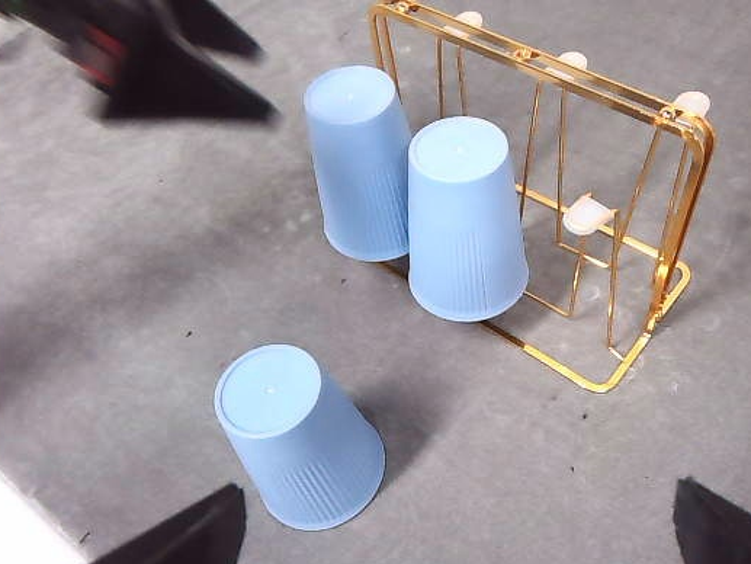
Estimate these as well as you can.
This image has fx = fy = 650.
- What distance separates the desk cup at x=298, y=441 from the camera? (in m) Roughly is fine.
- Around 0.34 m
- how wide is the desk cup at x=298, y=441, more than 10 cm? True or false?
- False
